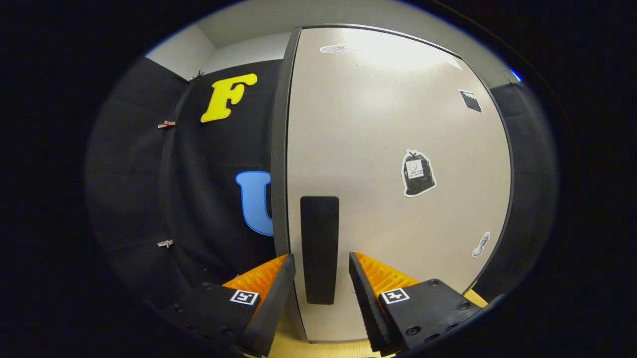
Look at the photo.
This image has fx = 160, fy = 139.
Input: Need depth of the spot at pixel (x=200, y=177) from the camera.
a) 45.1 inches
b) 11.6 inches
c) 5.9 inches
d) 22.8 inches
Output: d) 22.8 inches
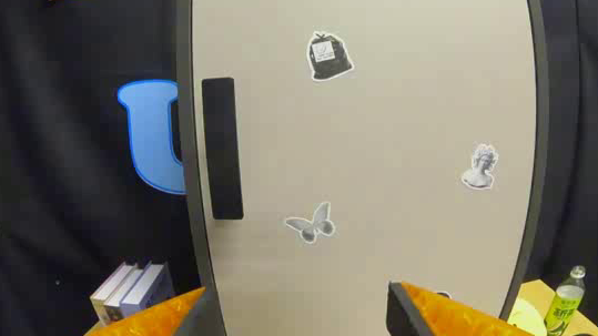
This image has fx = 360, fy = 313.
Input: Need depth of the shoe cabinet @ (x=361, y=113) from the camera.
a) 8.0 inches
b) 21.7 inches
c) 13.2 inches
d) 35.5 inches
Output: c) 13.2 inches
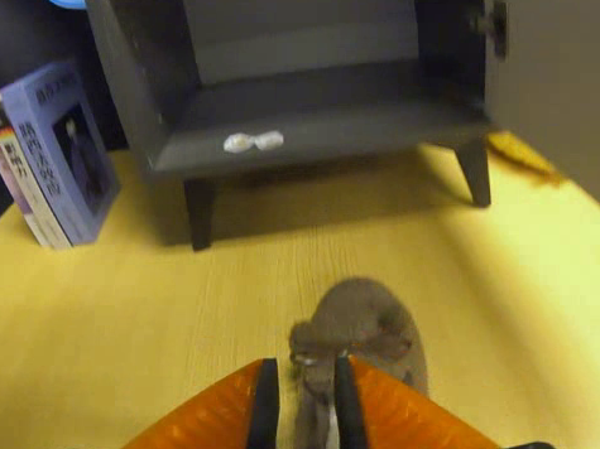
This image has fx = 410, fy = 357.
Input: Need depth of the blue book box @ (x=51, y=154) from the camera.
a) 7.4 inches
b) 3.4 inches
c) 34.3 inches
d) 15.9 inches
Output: d) 15.9 inches
